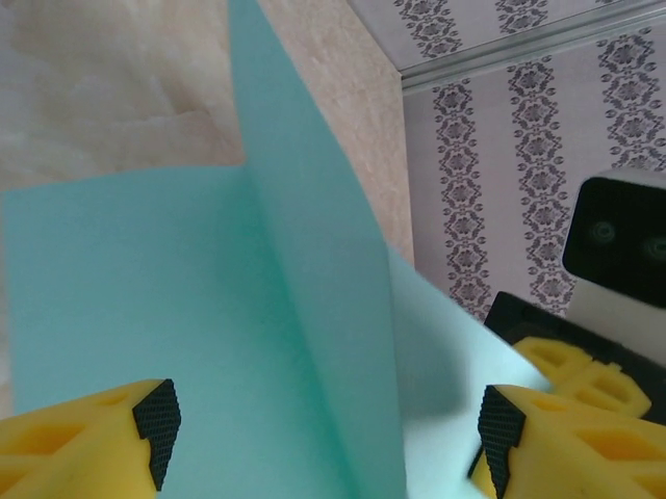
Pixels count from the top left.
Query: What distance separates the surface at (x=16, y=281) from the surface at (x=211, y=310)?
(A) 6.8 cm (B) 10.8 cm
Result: B
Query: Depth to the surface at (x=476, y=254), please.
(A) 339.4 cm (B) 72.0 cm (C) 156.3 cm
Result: B
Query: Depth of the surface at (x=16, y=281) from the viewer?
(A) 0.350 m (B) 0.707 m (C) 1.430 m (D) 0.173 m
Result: D
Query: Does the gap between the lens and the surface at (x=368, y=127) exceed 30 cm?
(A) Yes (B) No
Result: A
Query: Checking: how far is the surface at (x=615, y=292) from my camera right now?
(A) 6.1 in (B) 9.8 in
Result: A
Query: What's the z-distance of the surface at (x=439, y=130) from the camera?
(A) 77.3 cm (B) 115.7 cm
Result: A
